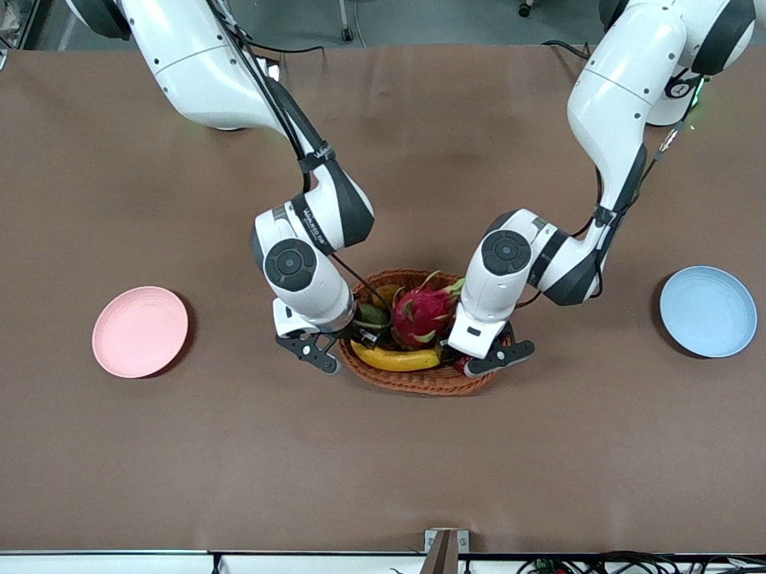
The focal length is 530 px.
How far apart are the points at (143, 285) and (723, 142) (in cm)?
137.7
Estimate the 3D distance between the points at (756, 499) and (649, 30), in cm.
85.2
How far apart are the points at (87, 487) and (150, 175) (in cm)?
69.4
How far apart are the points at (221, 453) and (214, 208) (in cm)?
55.4
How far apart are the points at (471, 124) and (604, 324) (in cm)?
57.5
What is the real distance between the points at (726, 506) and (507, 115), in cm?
95.7
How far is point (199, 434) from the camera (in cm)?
104.0
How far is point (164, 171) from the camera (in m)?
1.253
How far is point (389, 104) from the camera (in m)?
1.299
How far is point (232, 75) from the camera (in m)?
0.657
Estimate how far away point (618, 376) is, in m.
1.068
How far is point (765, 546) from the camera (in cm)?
95.2
